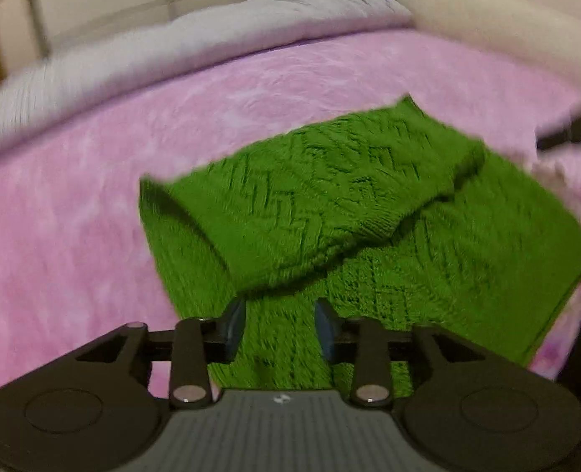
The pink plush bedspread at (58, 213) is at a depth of 35 cm.
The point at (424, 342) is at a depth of 8 cm.
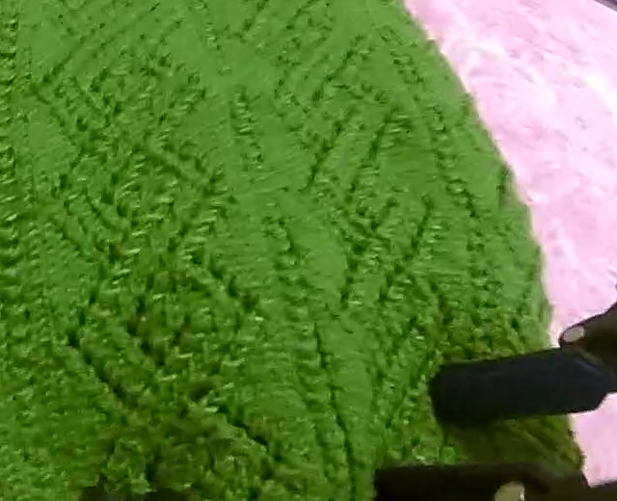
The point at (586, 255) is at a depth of 46 cm.
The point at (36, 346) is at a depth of 12 cm.
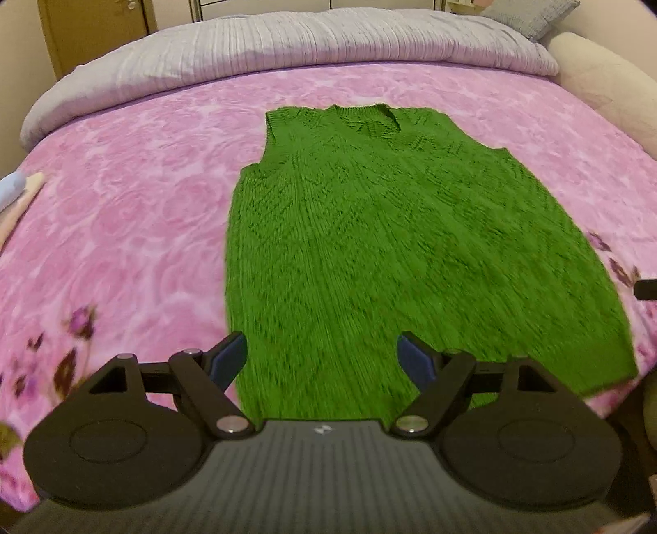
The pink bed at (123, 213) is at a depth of 35 cm.
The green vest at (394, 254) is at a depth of 27 cm.
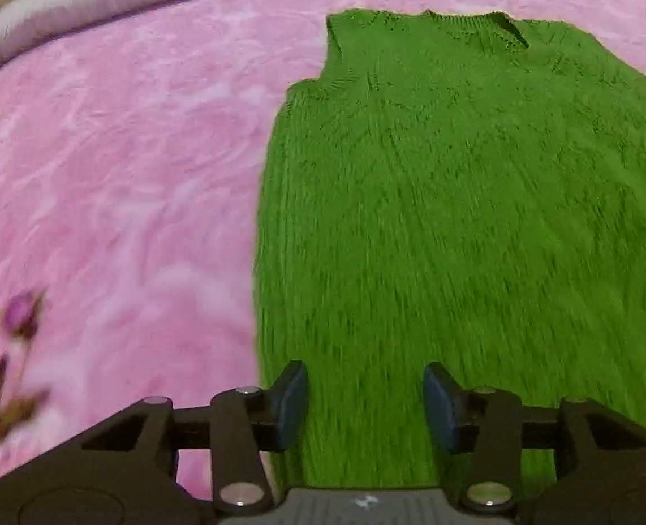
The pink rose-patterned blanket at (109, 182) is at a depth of 31 cm.
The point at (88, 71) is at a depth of 52 cm.
